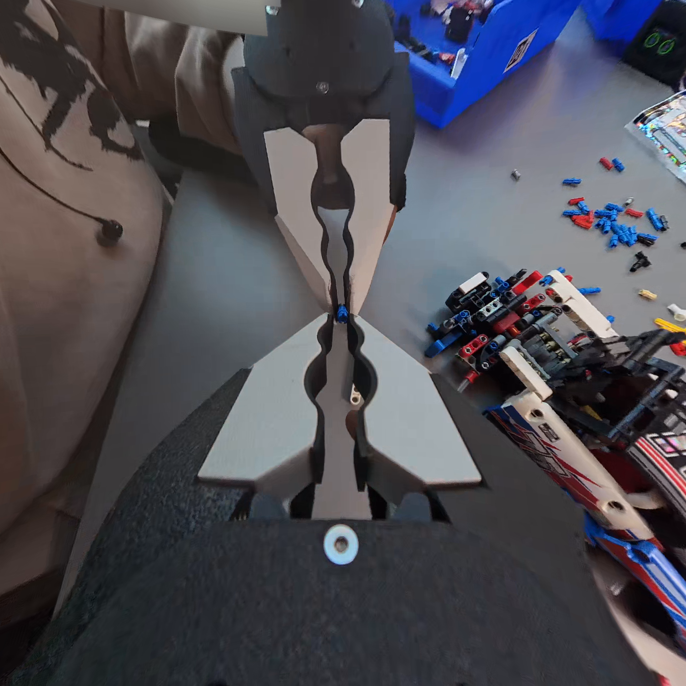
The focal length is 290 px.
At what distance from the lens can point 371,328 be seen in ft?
0.389

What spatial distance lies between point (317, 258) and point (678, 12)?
1.815ft

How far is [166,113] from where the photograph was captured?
0.928 feet

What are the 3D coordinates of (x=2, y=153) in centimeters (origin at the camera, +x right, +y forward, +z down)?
(-18.5, 15.6, -10.3)

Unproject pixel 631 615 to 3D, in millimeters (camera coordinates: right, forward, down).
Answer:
(191, 190, 180)

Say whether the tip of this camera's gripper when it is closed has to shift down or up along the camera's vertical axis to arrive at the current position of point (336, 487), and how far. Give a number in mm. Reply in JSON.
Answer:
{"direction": "down", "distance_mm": 118}

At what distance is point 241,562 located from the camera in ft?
0.155

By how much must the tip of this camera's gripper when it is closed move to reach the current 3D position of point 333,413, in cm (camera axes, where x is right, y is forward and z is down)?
(-0.8, 6.9, 6.9)

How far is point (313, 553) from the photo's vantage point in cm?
4.9

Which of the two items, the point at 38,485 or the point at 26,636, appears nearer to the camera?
the point at 38,485

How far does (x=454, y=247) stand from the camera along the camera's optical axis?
0.907 feet

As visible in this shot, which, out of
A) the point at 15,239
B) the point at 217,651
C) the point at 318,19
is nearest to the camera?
the point at 217,651

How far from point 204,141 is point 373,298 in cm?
23.0

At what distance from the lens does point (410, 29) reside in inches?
14.72

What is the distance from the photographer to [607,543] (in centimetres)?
17.3

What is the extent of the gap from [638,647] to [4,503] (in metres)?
0.405

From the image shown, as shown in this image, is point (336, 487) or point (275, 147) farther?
point (336, 487)

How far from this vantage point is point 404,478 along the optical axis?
0.066 m

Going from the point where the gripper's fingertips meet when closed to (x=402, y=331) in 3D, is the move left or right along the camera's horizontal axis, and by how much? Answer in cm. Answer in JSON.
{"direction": "right", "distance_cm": 5.1}

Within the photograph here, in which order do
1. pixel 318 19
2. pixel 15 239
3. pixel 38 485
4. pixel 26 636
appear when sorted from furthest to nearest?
pixel 26 636
pixel 38 485
pixel 15 239
pixel 318 19

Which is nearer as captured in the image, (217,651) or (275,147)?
(217,651)

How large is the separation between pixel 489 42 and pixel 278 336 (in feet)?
1.057

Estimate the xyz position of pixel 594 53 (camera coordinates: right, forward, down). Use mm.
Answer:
(338, 387, -390)

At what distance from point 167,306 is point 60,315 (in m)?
0.070

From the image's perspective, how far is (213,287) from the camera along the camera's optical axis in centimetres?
25.1

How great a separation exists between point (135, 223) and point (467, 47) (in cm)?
45.5

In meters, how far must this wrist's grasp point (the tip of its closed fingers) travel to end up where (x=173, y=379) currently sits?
0.156
